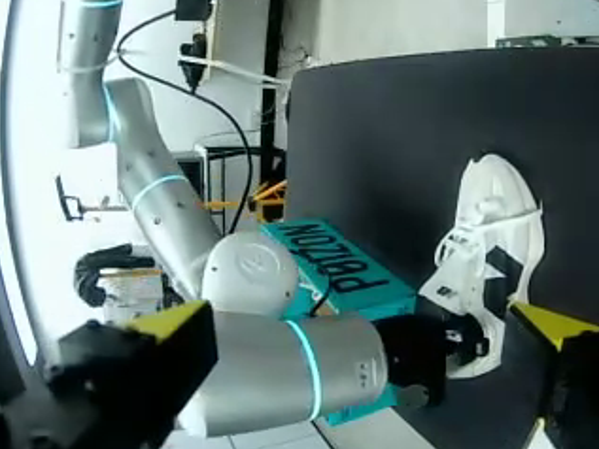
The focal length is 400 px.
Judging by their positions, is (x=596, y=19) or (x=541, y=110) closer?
(x=541, y=110)

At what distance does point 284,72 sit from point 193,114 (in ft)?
2.827

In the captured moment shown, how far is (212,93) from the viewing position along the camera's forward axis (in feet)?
10.481

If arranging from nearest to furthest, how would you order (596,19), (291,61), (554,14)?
1. (596,19)
2. (554,14)
3. (291,61)

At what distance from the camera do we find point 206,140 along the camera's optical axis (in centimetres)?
326.5

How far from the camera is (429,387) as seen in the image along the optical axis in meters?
0.384

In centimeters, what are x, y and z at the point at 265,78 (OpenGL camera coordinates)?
(-26.5, 105.3, -275.3)

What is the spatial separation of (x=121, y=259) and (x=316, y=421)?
2.210 meters

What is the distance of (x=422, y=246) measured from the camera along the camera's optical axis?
0.646 metres

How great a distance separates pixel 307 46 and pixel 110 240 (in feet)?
7.571

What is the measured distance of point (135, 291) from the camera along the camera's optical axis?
326.4cm

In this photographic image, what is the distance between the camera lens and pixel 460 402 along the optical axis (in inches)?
22.90

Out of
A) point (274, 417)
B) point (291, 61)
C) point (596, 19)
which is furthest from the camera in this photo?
point (291, 61)

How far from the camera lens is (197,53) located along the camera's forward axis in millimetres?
2735

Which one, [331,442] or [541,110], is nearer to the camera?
[541,110]

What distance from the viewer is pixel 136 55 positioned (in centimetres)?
279.1

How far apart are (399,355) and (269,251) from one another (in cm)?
16.5

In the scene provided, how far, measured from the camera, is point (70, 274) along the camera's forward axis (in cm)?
316.2

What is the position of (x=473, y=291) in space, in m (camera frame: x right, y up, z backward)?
(0.196, -0.082, -0.422)

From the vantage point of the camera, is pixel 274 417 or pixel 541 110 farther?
pixel 541 110

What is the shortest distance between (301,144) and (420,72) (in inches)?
20.80

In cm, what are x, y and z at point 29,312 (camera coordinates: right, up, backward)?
(-261.2, -92.7, -312.5)

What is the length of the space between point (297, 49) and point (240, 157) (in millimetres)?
1037
